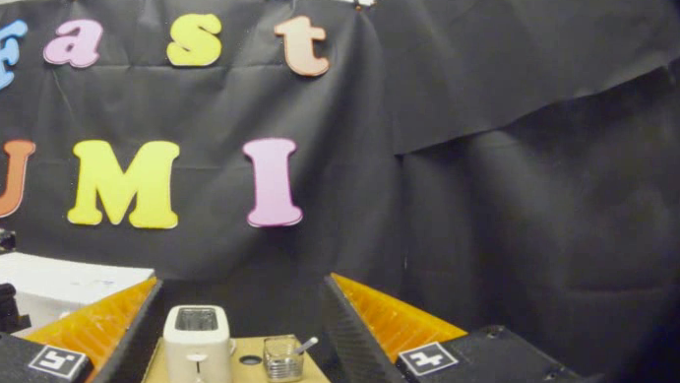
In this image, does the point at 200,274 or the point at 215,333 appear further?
the point at 200,274

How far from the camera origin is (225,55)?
94.1 cm

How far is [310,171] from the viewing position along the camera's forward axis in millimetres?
982

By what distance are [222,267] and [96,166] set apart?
0.529 m

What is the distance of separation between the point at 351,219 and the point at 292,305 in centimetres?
35.6

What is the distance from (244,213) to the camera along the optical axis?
90.1 centimetres

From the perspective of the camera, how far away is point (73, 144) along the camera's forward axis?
71.3 cm

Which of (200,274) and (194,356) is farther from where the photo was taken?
(200,274)

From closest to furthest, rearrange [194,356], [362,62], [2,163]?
[194,356] → [2,163] → [362,62]

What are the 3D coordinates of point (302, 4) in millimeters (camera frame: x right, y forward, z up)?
(-92, 1085, 858)

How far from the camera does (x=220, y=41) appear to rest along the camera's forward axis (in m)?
0.937

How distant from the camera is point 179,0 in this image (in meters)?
0.881

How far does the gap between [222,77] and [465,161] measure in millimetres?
814

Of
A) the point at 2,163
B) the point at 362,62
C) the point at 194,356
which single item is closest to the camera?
the point at 194,356

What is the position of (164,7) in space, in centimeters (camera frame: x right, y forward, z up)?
(-60.3, 85.9, 79.4)

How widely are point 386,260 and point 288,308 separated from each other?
34.9 cm

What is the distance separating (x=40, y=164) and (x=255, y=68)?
0.826 meters

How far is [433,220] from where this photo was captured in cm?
91.4

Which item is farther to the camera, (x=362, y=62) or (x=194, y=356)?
(x=362, y=62)

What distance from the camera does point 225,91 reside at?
0.931m

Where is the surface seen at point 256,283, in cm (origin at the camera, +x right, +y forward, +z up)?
(-23.3, 89.3, -31.7)

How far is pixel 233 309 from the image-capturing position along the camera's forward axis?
85.9cm

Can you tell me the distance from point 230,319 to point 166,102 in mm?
808
